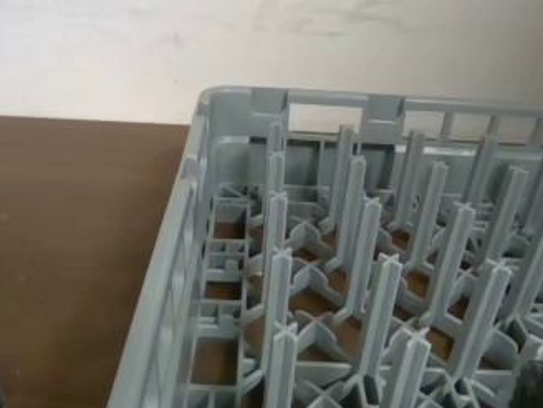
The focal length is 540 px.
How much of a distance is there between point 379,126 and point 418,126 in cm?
5.9

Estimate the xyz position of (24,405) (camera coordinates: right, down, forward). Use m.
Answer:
(-0.132, 0.107, 0.283)

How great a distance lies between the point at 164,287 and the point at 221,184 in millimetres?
238

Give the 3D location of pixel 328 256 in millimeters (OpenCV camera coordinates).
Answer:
(41, 37, 392)

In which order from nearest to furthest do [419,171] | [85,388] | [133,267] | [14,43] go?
[85,388] → [133,267] → [419,171] → [14,43]

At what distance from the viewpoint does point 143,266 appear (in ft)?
1.281

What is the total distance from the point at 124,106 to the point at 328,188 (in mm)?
275

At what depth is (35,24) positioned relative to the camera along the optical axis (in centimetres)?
55.2

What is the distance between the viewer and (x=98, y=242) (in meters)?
0.411

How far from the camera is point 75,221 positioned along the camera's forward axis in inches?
17.03

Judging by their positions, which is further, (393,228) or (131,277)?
(393,228)

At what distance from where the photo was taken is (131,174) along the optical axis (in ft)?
1.664

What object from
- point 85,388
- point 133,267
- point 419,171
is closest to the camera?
point 85,388

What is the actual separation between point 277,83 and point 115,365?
0.371 m

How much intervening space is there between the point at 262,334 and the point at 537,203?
247mm

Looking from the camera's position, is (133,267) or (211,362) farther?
(133,267)

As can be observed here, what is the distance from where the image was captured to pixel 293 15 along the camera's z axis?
55.2 centimetres

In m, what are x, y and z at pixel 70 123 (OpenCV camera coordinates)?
(-0.227, -0.091, 0.595)

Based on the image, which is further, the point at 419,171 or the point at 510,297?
the point at 419,171

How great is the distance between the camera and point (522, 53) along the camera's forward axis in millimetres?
574

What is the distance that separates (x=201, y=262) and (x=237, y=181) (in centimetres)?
11.2

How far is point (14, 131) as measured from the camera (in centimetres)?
56.8

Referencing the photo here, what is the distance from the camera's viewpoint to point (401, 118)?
43.8cm
